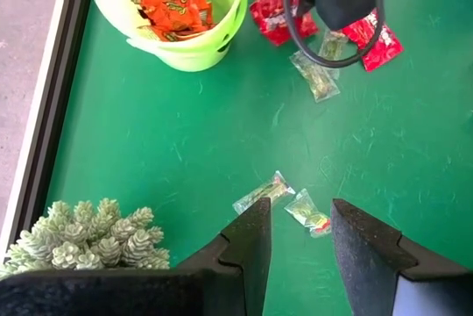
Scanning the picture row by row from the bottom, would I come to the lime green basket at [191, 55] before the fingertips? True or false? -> false
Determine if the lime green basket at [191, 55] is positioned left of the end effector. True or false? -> true
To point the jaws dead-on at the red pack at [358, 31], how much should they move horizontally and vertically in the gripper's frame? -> 10.5 cm to the right, 9.1 cm up
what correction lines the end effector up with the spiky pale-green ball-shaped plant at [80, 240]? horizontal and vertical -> 18.7 cm to the left, 9.7 cm down
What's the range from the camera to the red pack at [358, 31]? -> 40.1 cm
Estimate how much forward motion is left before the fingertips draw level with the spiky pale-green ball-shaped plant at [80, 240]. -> 11.6 cm
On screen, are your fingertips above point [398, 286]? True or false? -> true
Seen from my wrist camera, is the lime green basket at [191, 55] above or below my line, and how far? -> 5.8 cm up
